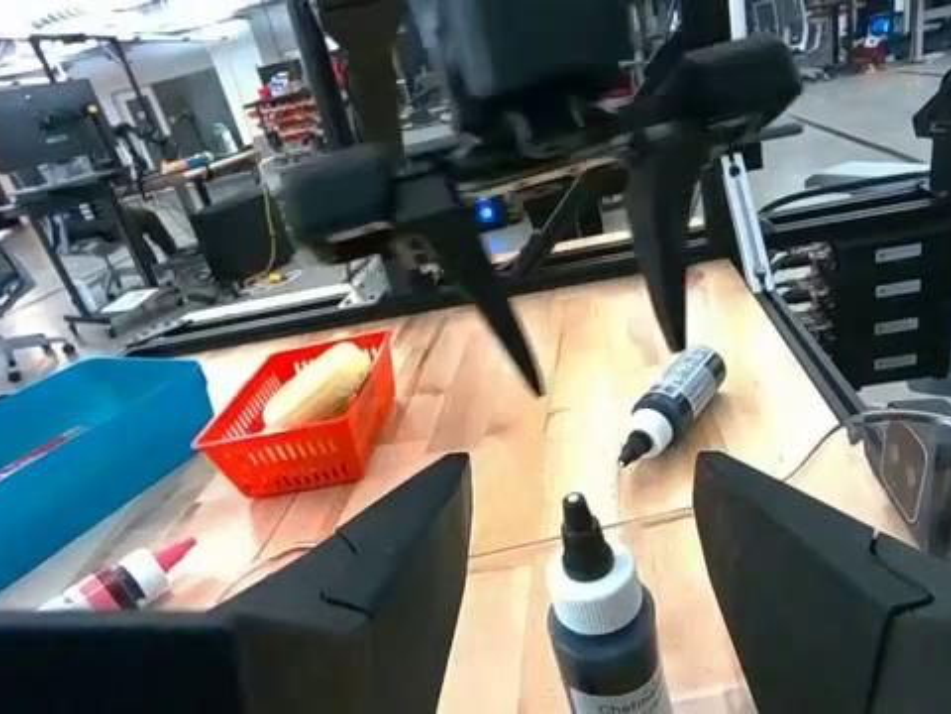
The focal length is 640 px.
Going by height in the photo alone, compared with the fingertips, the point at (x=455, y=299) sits higher.
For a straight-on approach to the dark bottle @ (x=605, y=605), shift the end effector 10 mm right and 63 mm down.
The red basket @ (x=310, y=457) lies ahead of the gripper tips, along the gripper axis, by 291 mm.
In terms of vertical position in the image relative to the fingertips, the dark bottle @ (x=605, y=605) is further down.
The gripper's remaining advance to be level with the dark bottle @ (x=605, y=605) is 41 mm.
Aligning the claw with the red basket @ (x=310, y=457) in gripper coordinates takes 160 mm left and 154 mm down.
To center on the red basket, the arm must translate left.
